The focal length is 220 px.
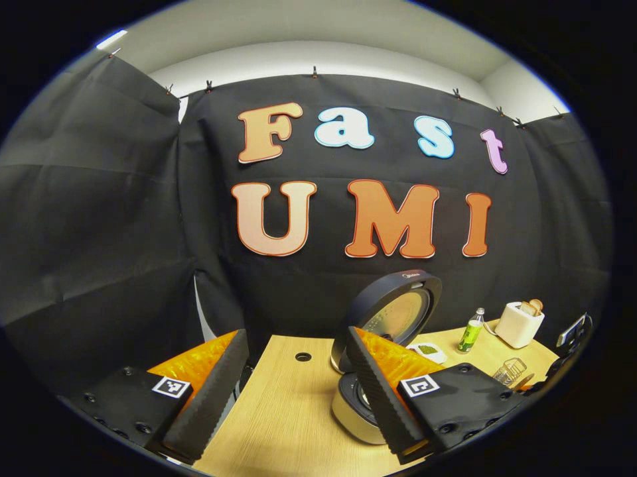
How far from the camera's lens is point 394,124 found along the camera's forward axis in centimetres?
70.8

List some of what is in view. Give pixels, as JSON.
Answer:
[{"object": "cooker", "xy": [356, 410]}]

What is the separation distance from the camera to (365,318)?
0.295 meters

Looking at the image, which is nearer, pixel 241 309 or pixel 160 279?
pixel 160 279

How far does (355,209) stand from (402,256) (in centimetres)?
26.7

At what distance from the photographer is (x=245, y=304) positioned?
3.024 feet

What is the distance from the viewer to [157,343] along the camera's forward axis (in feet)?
1.695

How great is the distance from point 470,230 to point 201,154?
1.225 meters

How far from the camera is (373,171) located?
2.379 ft

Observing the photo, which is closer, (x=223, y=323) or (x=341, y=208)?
(x=341, y=208)

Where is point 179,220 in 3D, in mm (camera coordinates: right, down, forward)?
(-592, -93, 767)

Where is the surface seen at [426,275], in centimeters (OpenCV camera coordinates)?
(18.8, 7.2, 32.9)

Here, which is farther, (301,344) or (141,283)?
(301,344)

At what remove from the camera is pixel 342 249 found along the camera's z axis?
761mm

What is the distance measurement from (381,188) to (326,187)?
199 mm

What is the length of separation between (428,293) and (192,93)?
133.9cm

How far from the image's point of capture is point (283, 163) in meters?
0.737

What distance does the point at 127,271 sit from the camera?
449 mm
